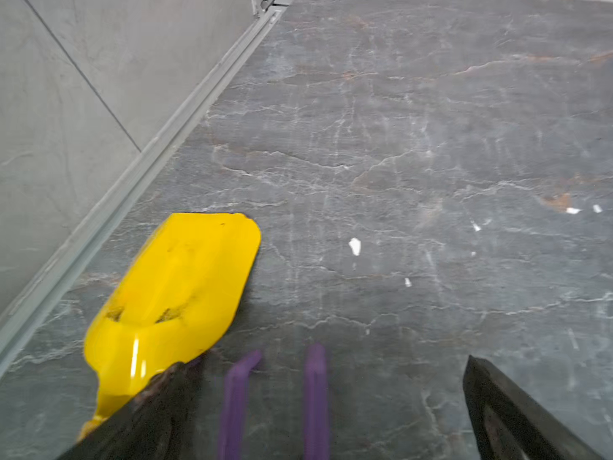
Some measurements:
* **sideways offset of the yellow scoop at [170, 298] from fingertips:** Left: 6.8 cm
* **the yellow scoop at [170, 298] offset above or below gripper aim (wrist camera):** Up: 0.4 cm
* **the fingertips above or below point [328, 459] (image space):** Above
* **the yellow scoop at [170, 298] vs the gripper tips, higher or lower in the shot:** Higher
